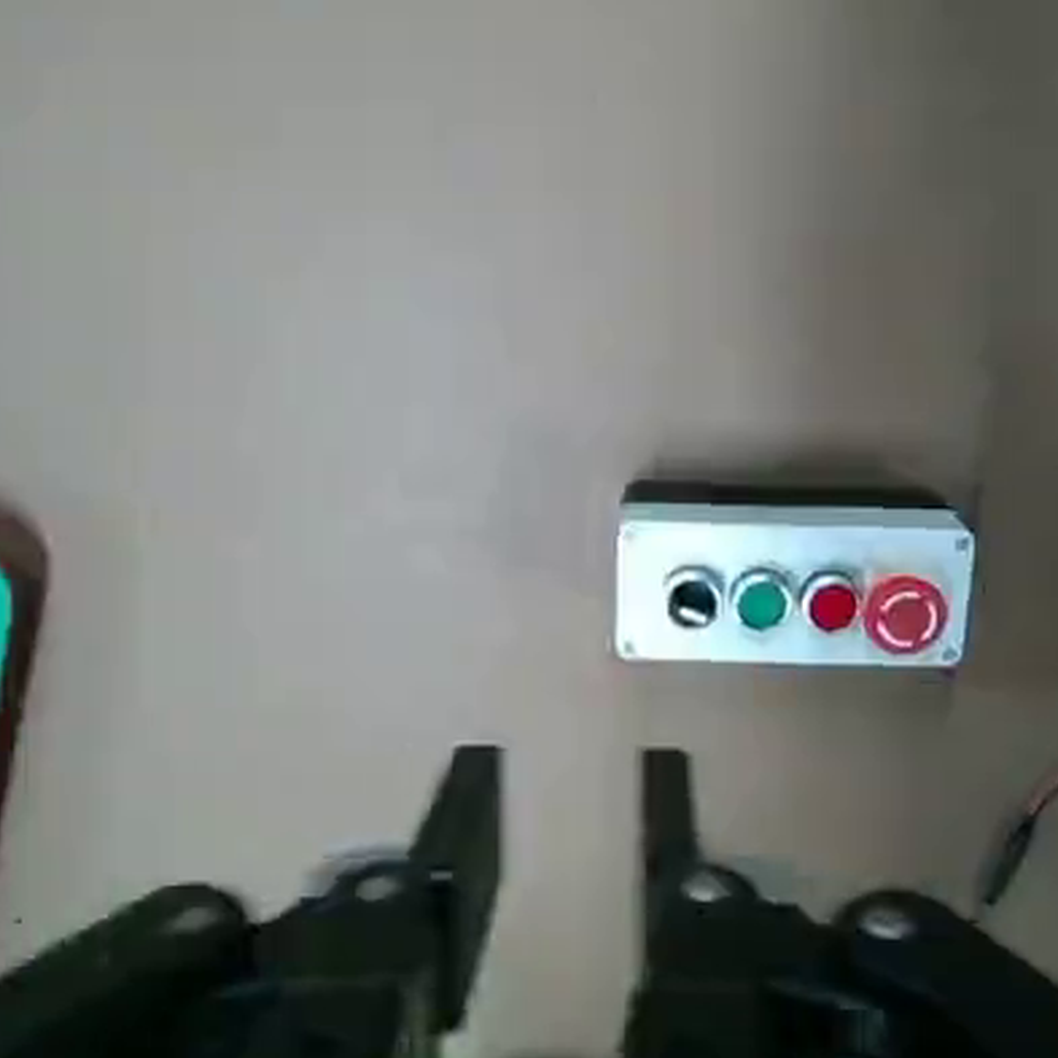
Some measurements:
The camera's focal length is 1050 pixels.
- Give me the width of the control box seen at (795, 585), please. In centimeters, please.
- Somewhere near 7.8cm.
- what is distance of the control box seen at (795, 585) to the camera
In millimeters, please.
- Around 500mm.
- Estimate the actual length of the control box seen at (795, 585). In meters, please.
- Around 0.172m, longest side.
